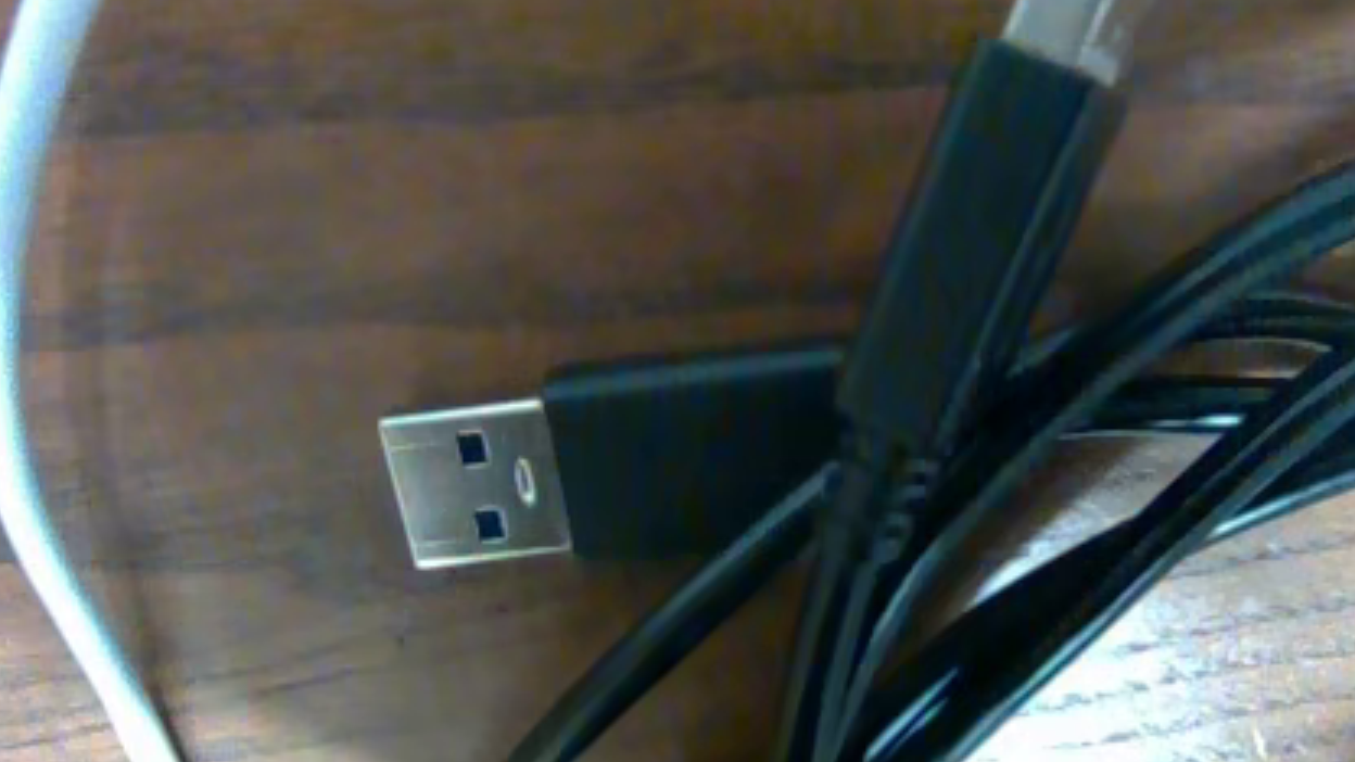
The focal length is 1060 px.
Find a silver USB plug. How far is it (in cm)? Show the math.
Location: (467, 457)
Edge pixels: (398, 495), (560, 472)
Span in pixels = sqrt((560 - 398)**2 + (495 - 472)**2) = 164 px
True span ~ 1.3 cm
Distance from the camera = focal length * true span / span in pixels = 1060 * 1.3 / 164 = 8.4 cm
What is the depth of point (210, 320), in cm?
7.7
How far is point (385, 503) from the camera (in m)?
0.083
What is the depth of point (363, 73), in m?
0.071
